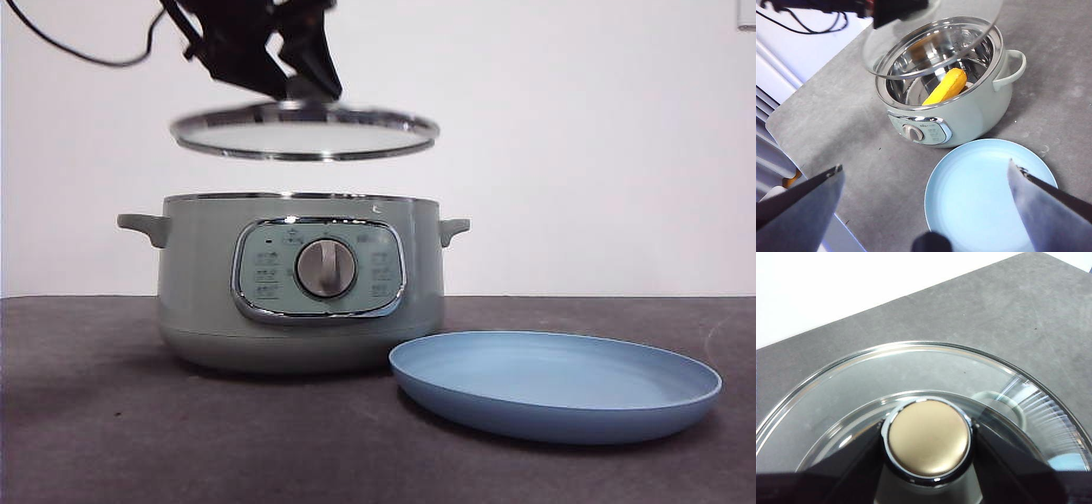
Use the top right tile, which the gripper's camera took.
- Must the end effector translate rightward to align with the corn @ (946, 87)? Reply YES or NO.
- YES
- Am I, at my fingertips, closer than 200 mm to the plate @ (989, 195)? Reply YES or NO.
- NO
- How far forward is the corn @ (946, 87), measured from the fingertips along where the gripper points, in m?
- about 0.332 m
